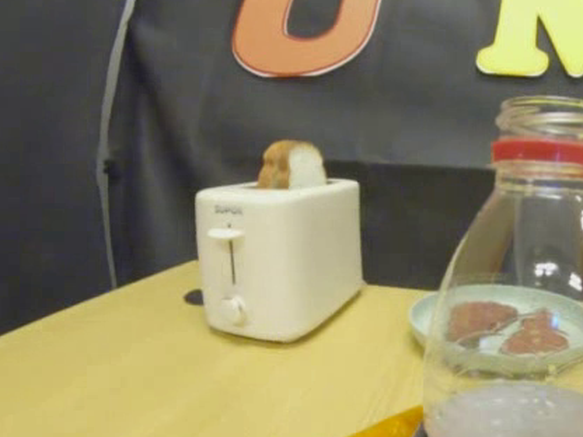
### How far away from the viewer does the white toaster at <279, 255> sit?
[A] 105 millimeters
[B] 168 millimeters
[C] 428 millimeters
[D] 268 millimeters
C

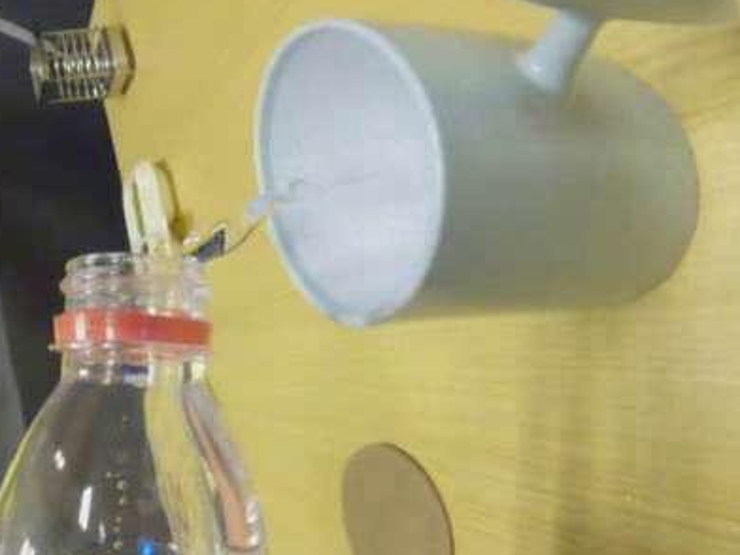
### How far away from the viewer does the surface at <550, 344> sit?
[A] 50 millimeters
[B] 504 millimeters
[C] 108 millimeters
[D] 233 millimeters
D

